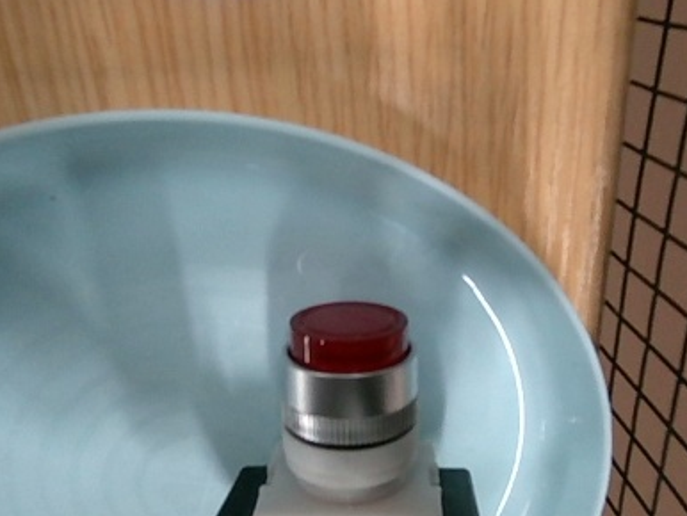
- Euclidean the point at (251, 16)–the plate at (36, 370): 0.09 m
- Euclidean the point at (148, 56)–the point at (449, 440): 0.11 m
- Euclidean the point at (251, 465)–the point at (290, 107): 0.09 m
- the plate at (36, 370) camera depth: 0.15 m
- measured depth of the point at (116, 321): 0.15 m
